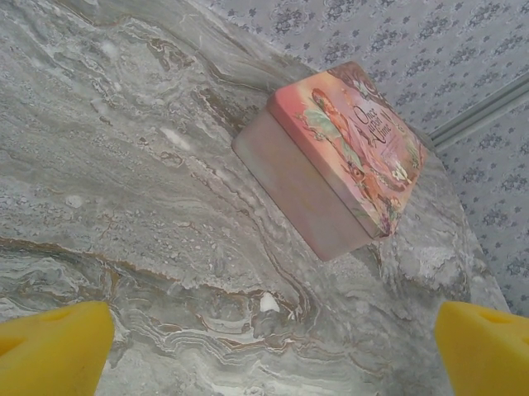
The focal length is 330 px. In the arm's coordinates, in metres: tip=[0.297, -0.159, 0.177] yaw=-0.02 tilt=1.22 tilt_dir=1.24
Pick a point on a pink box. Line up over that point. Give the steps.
Pink box: pixel (330, 157)
Spot straight below the gripper: (102, 380)
Error right in the picture: about 0.124 m
Error up in the picture: about 0.186 m
Picture right, in the arm's axes = (cos(yaw), sin(yaw)) = (cos(-0.02), sin(-0.02)) = (1.000, -0.020)
Picture up, in the arm's axes = (-sin(yaw), cos(yaw)) = (0.020, 1.000)
Move = error right * picture right + error up * picture up = 0.124 * (1.000, -0.020) + 0.186 * (0.020, 1.000) = (0.128, 0.184) m
Goal = tip + move = (0.297, -0.159) + (0.128, 0.184) = (0.425, 0.025) m
Distance to move = sqrt(0.128^2 + 0.184^2) = 0.224 m
Already lined up (within 0.02 m)? 0.224 >= 0.02, so no
